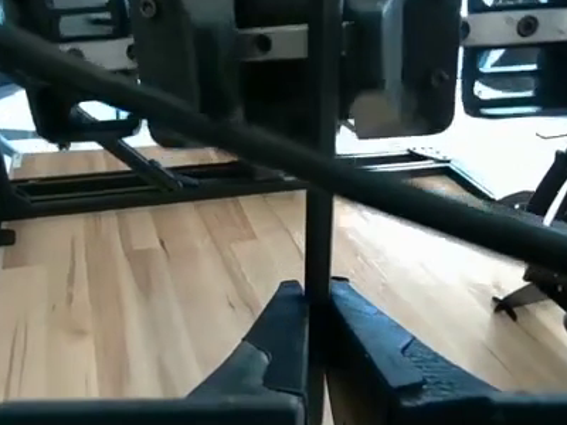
How far off is pixel (360, 397) from whoever took this picture in inches?
approx. 2.7 in

If I drew a straight line from pixel (58, 101) to pixel (162, 383), how long would it be in inches?
approx. 12.8 in

How far is pixel (478, 367) away from pixel (425, 173) in inches?
approx. 17.0 in

If I'm looking through this camera, how far away is pixel (162, 383) in inches?
approx. 16.3 in

Please verify whether the lens is less than 9 in from pixel (478, 367).
no

Check if pixel (125, 174) is closer to camera than pixel (149, 279).
no

What's the camera depth reading for pixel (58, 101) in inches?
approx. 6.2 in

